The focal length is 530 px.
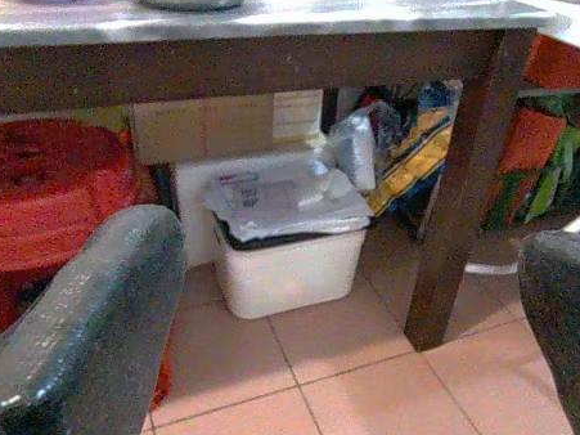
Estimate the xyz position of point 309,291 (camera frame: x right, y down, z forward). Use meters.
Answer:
(0.044, 0.164, 1.172)

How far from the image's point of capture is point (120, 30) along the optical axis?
519mm

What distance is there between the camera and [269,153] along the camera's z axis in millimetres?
1189

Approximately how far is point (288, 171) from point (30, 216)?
0.58 meters

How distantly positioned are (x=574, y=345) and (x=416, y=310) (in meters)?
1.05

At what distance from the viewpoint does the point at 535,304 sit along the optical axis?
9.4cm

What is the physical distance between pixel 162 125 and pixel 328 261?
1.464ft

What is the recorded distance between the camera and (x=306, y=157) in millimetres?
1209

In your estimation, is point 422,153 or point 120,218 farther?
point 422,153

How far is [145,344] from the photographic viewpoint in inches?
3.28

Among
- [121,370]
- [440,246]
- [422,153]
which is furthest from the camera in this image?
[422,153]

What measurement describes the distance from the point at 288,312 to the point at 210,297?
0.18 meters

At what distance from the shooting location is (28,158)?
0.81m

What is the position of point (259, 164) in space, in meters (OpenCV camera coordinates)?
(-0.068, -0.119, 1.178)

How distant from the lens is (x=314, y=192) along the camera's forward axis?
3.645ft

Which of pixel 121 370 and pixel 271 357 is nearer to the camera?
pixel 121 370

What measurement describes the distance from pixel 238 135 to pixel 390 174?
350 mm

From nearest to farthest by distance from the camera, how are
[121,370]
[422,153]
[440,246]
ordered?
[121,370] → [440,246] → [422,153]

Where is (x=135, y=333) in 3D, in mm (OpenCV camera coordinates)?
(-22, 17, 78)

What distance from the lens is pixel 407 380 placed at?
3.439ft

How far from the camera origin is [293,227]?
103.7cm

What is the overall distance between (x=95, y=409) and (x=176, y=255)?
3.7 centimetres

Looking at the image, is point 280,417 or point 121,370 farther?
point 280,417
